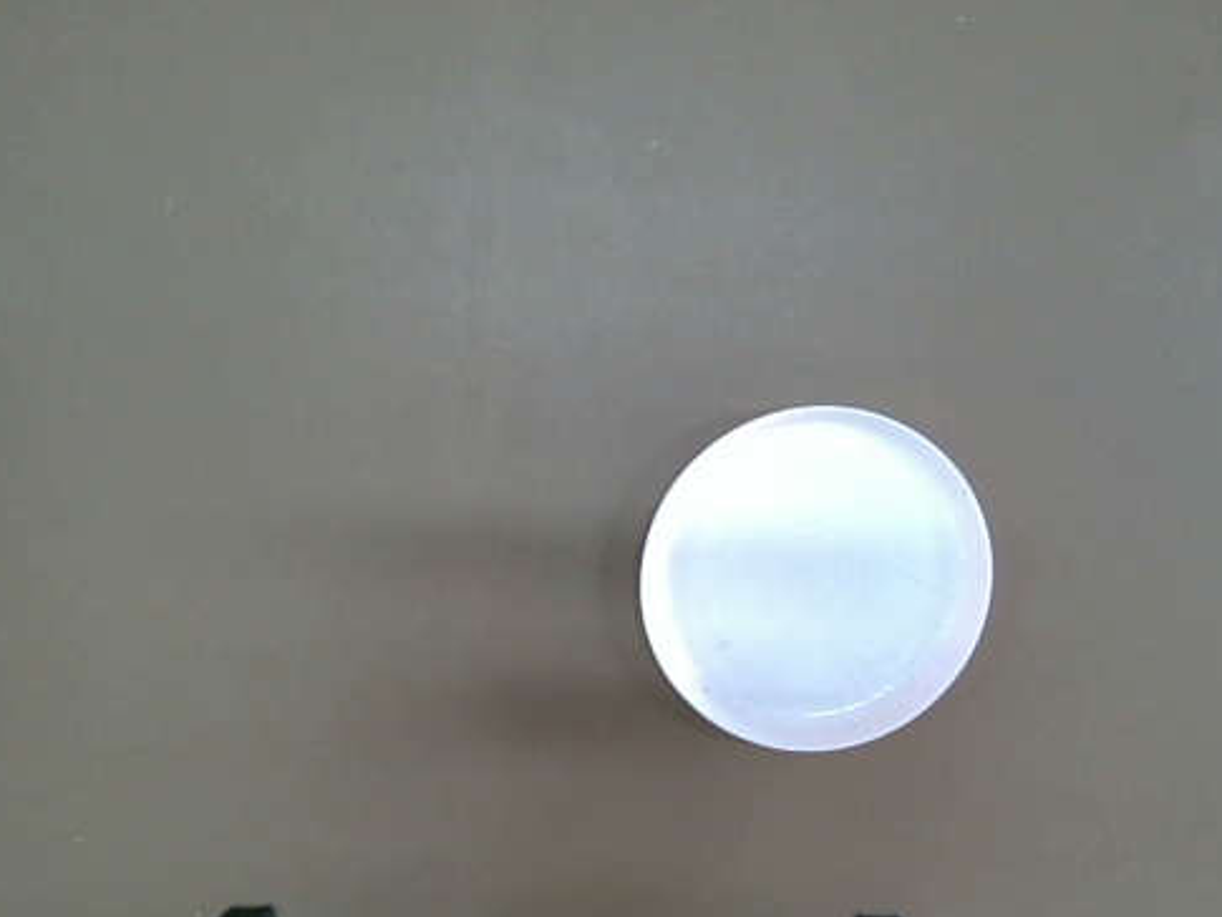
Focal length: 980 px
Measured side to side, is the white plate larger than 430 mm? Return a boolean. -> False
